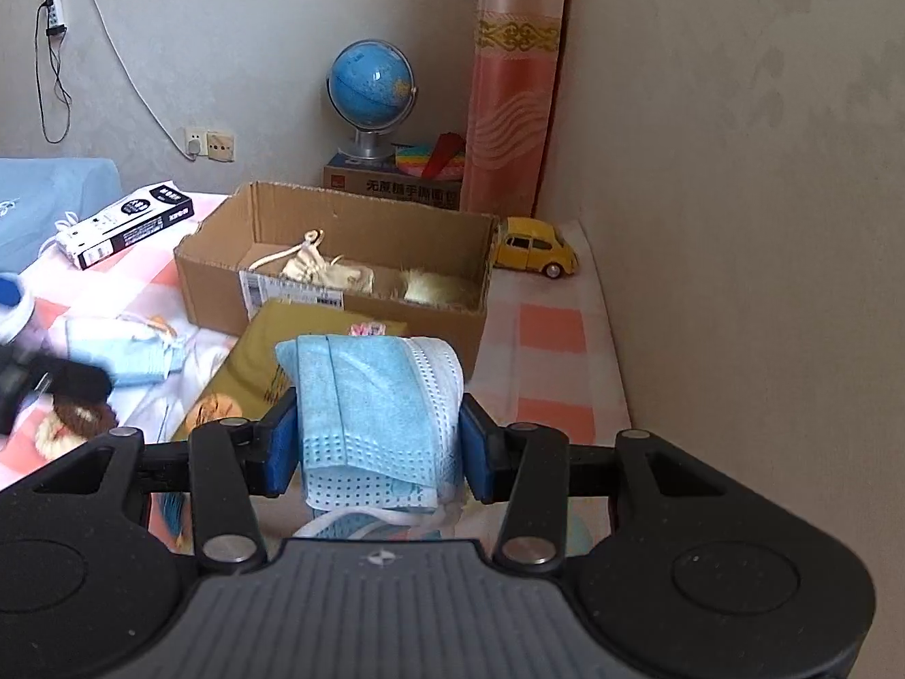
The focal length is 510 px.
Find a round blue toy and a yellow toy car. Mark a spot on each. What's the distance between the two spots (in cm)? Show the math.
Round blue toy: pixel (373, 92), depth ~ 107.5 cm
Yellow toy car: pixel (532, 246), depth ~ 45.9 cm
Difference across the image ~ 42.4 cm
Depth difference = 107.5 - 45.9 = 61.6 cm
Total distance = sqrt(difference across the image**2 + depth difference**2) = sqrt(42.4**2 + 61.6**2) = 74.8 cm
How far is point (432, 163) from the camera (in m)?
1.160
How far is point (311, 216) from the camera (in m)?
0.454
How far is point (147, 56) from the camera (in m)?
1.291
